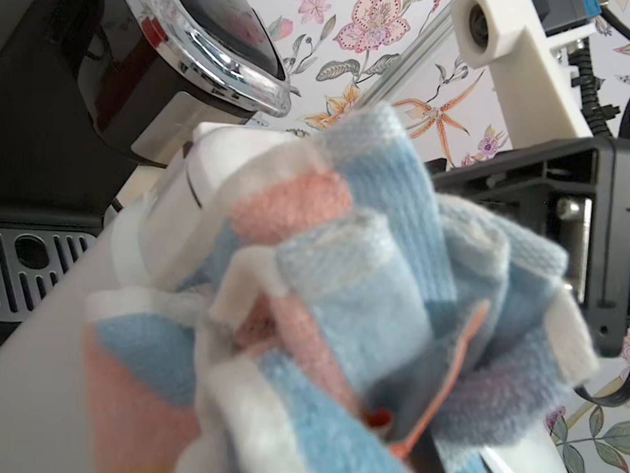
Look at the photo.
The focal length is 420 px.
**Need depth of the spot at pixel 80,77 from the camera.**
around 23.7 cm

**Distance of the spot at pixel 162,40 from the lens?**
around 19.6 cm

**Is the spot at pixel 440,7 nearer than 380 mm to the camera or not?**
no

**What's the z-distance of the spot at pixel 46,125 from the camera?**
around 28.6 cm

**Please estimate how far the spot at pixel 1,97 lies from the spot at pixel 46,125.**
around 2.9 cm

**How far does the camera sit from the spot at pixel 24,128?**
around 28.0 cm

